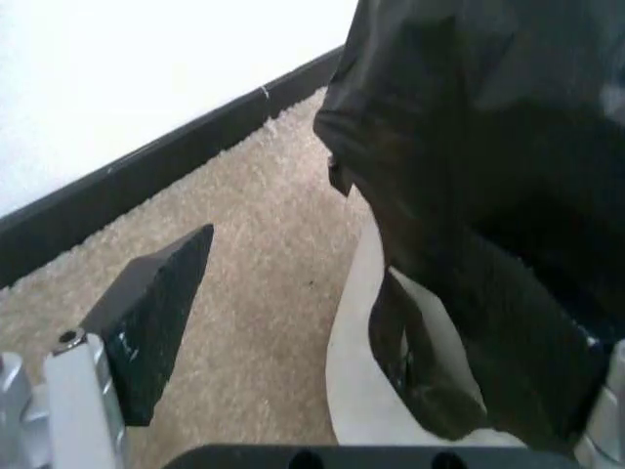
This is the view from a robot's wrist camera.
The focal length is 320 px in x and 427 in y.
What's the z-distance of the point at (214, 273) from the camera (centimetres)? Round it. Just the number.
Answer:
35
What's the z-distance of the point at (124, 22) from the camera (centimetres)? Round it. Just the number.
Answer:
27
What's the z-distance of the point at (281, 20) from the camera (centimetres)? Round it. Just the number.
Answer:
44
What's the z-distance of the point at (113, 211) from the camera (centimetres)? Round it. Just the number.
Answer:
34
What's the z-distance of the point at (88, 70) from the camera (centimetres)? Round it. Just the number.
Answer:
26
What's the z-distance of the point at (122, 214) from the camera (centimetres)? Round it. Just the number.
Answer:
35
